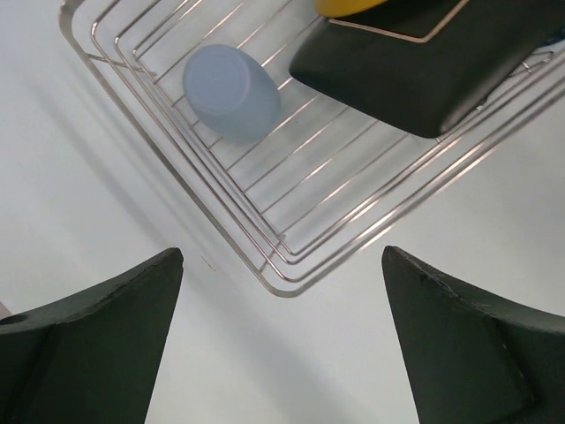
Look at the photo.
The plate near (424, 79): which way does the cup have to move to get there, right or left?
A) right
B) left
A)

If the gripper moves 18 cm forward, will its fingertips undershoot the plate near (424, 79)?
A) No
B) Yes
A)

